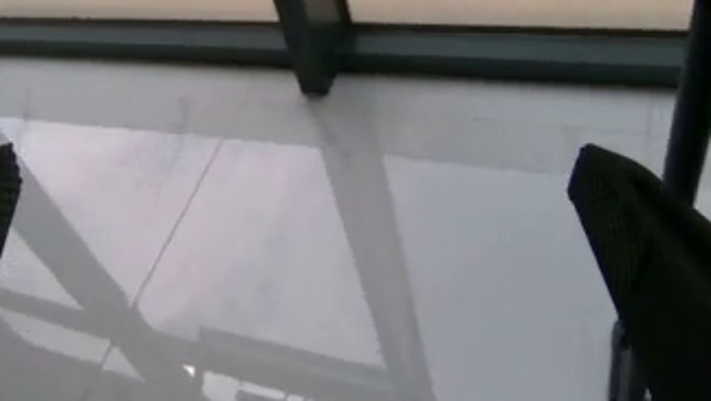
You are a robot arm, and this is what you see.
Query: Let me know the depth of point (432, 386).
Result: 0.970 m.
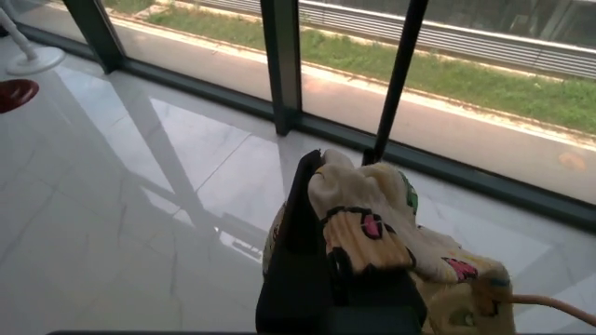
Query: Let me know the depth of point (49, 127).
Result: 1.426 m.
